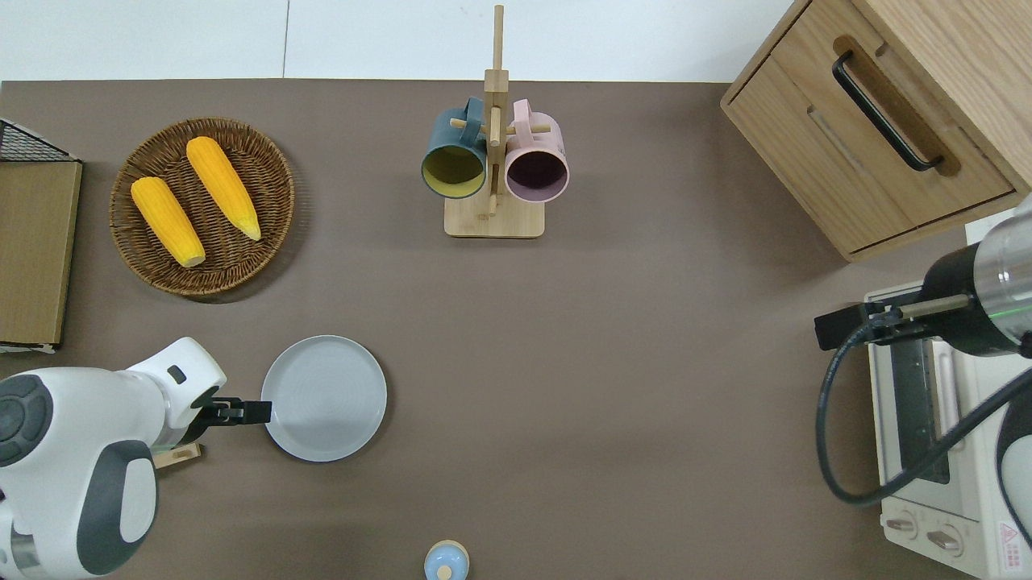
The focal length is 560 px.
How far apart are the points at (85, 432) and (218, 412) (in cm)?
20.9
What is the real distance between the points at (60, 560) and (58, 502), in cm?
4.6
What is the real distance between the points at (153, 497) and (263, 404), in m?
0.200
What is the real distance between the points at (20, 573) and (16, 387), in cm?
14.7
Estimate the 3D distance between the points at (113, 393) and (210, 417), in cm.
16.5
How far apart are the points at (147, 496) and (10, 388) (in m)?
0.141
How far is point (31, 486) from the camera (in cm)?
42.5
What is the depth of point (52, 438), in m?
0.426
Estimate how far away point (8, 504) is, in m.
0.425
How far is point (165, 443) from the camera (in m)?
0.567
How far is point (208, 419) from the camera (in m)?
0.641
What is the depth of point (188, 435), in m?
0.616
